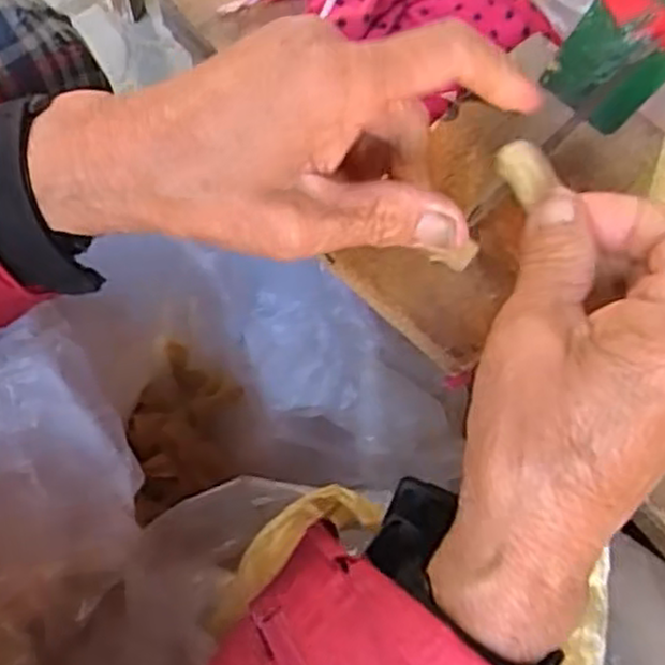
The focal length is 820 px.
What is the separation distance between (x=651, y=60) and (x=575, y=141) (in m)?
0.055

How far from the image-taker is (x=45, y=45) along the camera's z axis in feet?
1.119

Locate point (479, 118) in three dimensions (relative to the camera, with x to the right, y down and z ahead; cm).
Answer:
(6.1, -9.0, 34.5)

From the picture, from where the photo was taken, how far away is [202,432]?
56.1cm

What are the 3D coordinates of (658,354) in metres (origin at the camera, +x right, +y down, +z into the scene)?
(0.088, 0.006, 0.233)

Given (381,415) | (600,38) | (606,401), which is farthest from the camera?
(381,415)

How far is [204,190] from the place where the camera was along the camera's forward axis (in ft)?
0.808

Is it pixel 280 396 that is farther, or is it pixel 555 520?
pixel 280 396

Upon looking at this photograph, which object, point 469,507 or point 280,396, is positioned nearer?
point 469,507

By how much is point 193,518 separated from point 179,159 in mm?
212

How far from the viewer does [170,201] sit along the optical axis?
24.9cm

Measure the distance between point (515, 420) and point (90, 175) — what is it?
0.149 meters

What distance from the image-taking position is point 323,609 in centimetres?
26.8

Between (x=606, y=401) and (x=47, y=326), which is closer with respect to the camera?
(x=606, y=401)

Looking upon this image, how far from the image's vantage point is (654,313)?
0.779ft

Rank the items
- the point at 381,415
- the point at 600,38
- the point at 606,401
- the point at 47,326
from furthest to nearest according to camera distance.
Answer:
1. the point at 381,415
2. the point at 47,326
3. the point at 600,38
4. the point at 606,401

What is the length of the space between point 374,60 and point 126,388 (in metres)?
0.341

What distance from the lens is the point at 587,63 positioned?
323 mm

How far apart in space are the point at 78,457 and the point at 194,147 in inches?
7.29

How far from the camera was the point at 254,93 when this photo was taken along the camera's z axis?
0.243 metres

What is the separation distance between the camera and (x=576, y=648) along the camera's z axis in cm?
29.2

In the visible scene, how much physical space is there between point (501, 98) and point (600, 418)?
0.106 metres

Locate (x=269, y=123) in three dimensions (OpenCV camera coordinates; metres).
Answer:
(-0.019, -0.062, 0.241)
